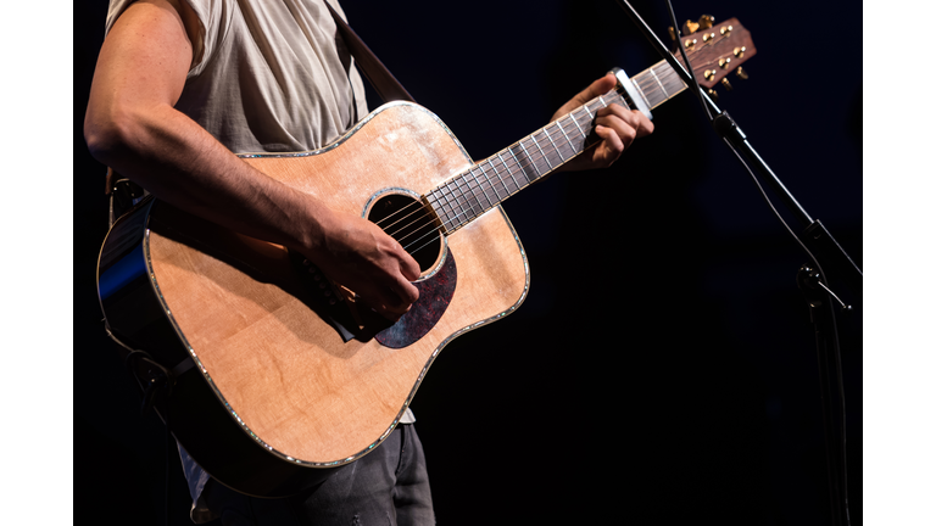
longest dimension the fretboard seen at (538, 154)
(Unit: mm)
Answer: The overall length of the fretboard seen at (538, 154) works out to 466 millimetres.
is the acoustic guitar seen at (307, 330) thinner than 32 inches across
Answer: yes
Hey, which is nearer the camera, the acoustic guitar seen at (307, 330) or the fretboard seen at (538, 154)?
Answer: Between the fretboard seen at (538, 154) and the acoustic guitar seen at (307, 330), the nearer to the camera turns out to be the acoustic guitar.
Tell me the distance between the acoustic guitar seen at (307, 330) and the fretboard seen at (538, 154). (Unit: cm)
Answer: The Euclidean distance from the acoustic guitar seen at (307, 330) to the fretboard seen at (538, 154) measures 50.5 centimetres.
